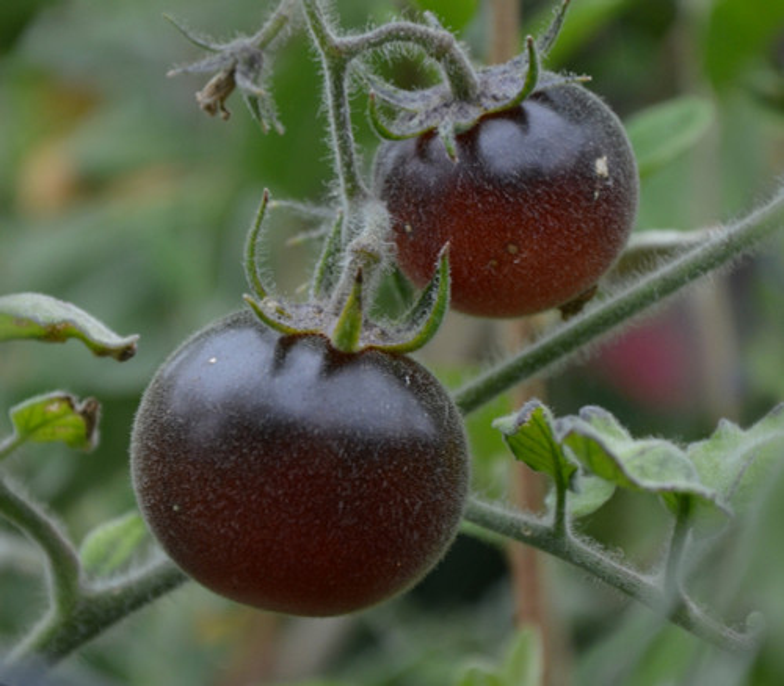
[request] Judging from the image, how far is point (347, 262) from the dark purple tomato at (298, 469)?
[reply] roughly 3.4 centimeters
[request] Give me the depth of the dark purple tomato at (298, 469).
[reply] roughly 25.5 centimeters
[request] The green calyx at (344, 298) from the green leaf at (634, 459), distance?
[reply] roughly 4.5 centimeters
